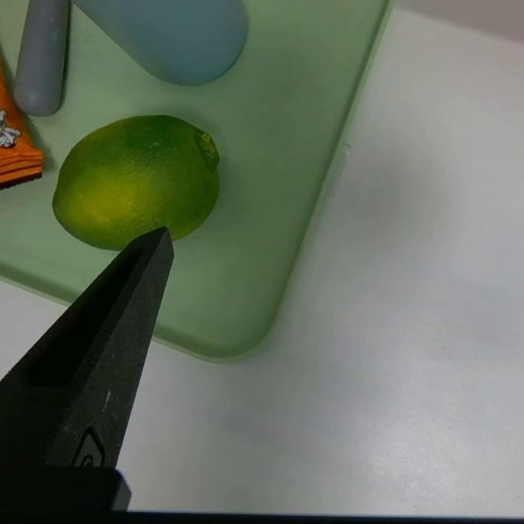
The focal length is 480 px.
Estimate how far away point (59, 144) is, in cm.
28.8
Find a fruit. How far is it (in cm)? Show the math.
Location: (139, 177)
Edges: (54, 196), (216, 166)
Span in the image = √((216 − 54)² + (196 − 166)²) = 165 px
Real span ≈ 8.1 cm
Distance from the camera = focal length × real span ÷ span in the image = 480 × 8.1 ÷ 165 = 23.6 cm
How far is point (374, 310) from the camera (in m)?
0.27
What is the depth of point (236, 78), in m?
0.28
